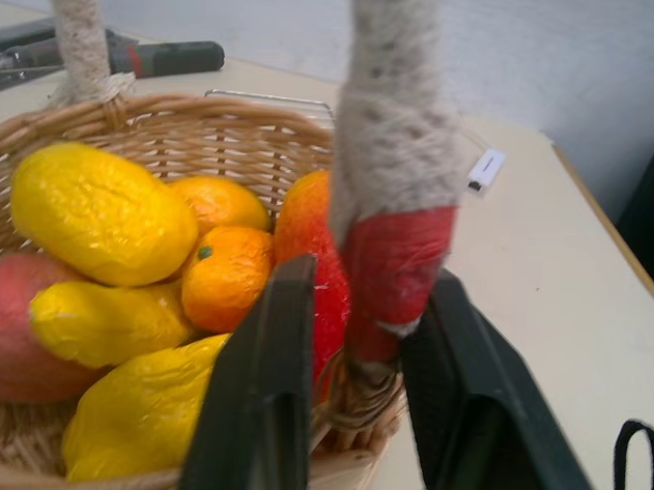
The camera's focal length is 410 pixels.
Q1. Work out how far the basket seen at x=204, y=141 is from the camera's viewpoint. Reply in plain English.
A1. Along the camera's viewing axis, the basket seen at x=204, y=141 is 246 mm out.

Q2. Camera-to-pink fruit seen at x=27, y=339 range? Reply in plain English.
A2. The camera sees the pink fruit seen at x=27, y=339 at a depth of 154 mm.

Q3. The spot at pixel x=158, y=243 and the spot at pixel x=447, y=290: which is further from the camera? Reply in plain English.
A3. From the camera's viewpoint, the farther of the spot at pixel x=158, y=243 and the spot at pixel x=447, y=290 is the spot at pixel x=158, y=243.

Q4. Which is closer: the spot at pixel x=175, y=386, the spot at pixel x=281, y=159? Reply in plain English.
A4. Of the spot at pixel x=175, y=386 and the spot at pixel x=281, y=159, nearest the camera position is the spot at pixel x=175, y=386.

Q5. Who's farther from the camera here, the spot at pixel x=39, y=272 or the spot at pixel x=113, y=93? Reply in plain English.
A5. For the spot at pixel x=39, y=272 versus the spot at pixel x=113, y=93, the deeper object is the spot at pixel x=113, y=93.

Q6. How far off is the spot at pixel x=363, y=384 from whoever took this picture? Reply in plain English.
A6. The camera's distance to the spot at pixel x=363, y=384 comes out to 84 mm.

